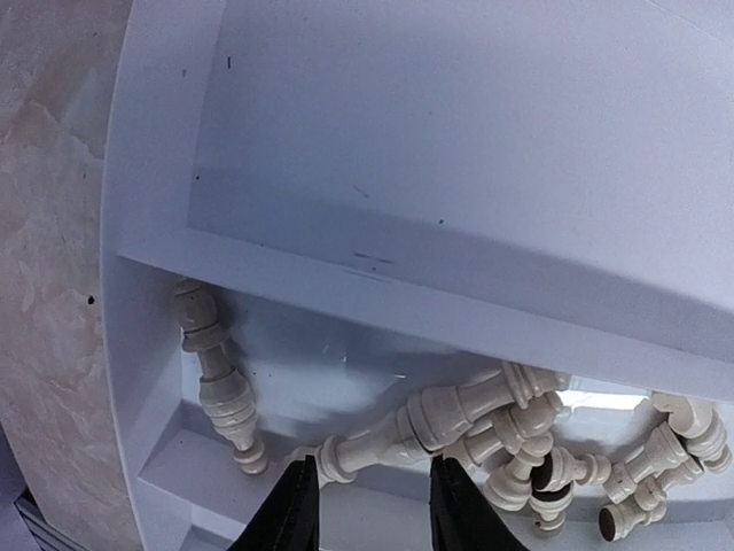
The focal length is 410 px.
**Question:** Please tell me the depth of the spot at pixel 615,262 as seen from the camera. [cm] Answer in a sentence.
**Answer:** The estimated depth of the spot at pixel 615,262 from the camera is 10.0cm.

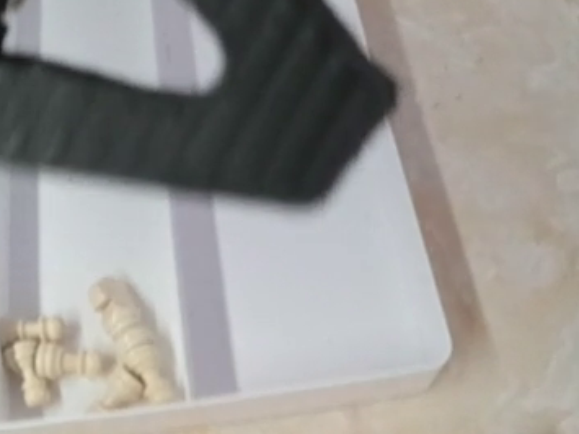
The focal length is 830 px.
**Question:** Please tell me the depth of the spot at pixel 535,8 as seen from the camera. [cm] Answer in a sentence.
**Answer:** The estimated depth of the spot at pixel 535,8 from the camera is 45.0cm.

